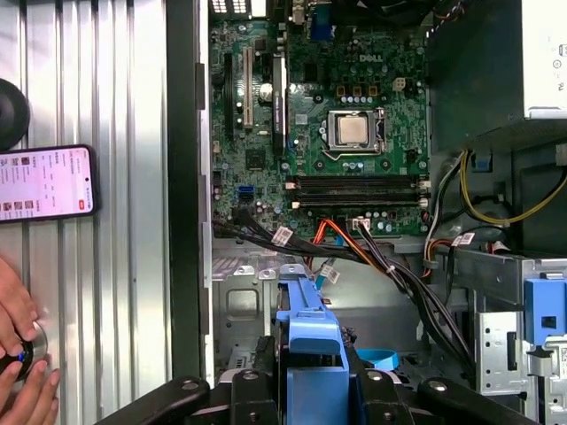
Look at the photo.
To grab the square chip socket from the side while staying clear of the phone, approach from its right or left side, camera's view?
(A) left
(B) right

B

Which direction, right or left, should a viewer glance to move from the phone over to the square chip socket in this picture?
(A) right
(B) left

A

